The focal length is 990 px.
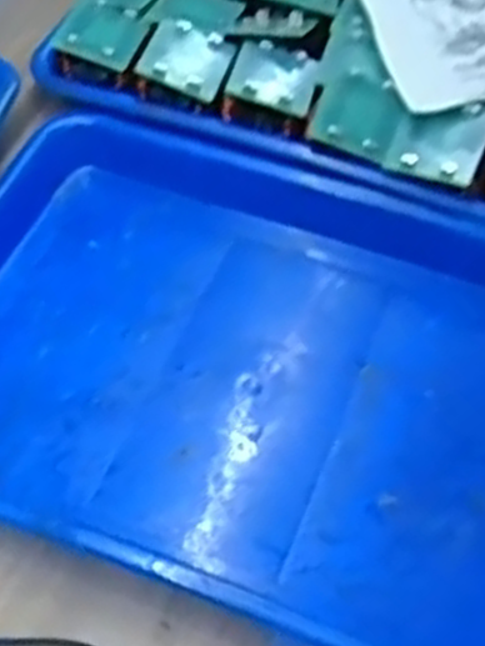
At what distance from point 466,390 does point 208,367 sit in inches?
4.89

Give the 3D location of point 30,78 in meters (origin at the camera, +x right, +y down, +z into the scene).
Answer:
(-0.130, -0.149, 0.611)

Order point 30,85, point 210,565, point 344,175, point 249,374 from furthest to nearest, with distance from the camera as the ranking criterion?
1. point 30,85
2. point 344,175
3. point 249,374
4. point 210,565

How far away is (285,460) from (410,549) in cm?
6.7

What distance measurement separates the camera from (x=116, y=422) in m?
0.47

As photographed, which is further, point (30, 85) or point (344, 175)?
point (30, 85)

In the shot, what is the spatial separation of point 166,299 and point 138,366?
0.05 m

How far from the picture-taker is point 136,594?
406 mm

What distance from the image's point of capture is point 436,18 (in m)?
0.63

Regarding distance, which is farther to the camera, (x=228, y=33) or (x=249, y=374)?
(x=228, y=33)

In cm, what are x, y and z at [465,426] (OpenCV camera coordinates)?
(10.3, 4.9, 46.9)

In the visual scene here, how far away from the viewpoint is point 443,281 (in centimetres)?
52.9

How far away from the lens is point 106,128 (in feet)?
1.82

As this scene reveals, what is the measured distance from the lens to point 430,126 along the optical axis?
555 millimetres

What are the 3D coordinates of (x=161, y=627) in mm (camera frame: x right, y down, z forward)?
(-33, 125, 398)

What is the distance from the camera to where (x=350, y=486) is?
448 mm

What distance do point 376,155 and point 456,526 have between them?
207 millimetres

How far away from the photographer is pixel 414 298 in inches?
20.86

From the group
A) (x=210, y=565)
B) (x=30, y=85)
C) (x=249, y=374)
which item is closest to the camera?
(x=210, y=565)

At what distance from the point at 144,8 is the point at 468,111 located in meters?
0.20

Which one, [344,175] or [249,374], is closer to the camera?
[249,374]

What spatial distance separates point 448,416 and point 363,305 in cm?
8.1

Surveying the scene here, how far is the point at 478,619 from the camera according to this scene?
0.41 metres
